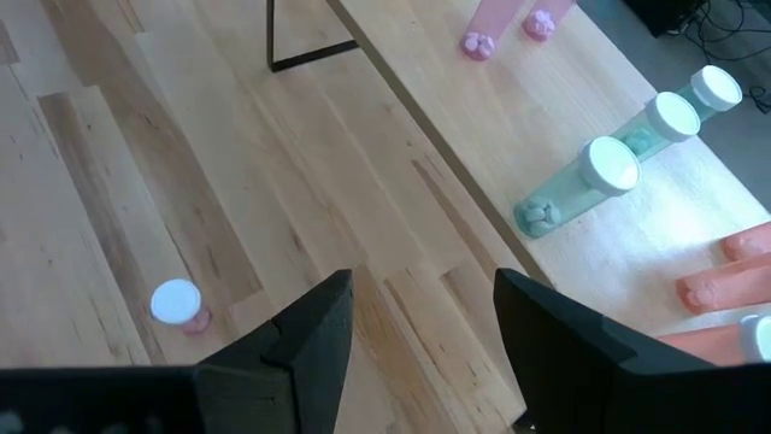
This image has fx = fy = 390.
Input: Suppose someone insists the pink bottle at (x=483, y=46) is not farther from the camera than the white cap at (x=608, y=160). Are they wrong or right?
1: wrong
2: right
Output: 1: wrong
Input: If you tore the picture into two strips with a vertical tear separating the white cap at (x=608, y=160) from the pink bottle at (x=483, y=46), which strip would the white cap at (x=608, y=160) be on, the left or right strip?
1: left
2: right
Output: 2: right
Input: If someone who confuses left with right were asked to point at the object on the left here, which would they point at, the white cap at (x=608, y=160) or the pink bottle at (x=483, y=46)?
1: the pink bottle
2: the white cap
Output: 2: the white cap
